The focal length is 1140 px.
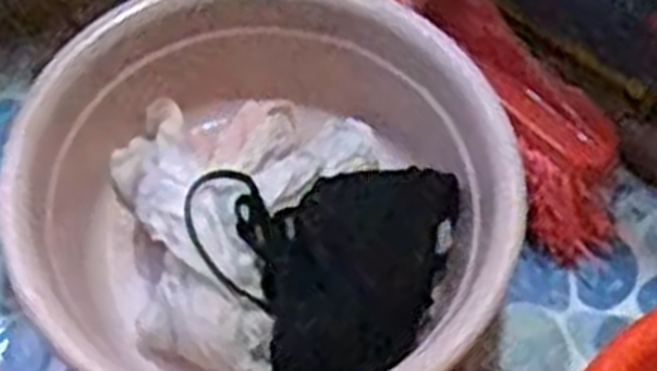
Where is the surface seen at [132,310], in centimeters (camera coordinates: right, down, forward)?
(-12.6, 8.0, 73.4)

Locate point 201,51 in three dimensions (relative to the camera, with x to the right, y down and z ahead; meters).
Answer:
(-0.085, -0.090, 0.767)

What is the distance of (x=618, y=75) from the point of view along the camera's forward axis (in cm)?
76.3

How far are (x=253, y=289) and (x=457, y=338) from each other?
131 mm

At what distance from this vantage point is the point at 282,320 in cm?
69.8

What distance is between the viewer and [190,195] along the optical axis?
69.0cm

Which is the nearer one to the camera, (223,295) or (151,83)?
(223,295)

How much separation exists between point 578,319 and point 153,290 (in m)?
0.28

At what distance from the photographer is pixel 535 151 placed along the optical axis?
71.6 cm

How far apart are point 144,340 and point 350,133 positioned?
7.59 inches

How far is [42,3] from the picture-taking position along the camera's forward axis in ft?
2.81

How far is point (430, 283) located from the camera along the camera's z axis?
72.2 centimetres

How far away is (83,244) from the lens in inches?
30.71

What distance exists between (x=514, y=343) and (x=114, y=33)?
32.7 cm

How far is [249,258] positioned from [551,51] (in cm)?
24.5

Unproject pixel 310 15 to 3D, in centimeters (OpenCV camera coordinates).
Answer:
(-1.2, -11.4, 76.6)

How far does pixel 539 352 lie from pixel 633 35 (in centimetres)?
21.7

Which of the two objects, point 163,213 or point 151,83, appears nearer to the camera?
point 163,213

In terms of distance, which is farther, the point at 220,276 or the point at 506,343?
the point at 506,343

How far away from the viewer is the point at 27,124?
2.255 ft

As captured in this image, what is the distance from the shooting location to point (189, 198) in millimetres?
688
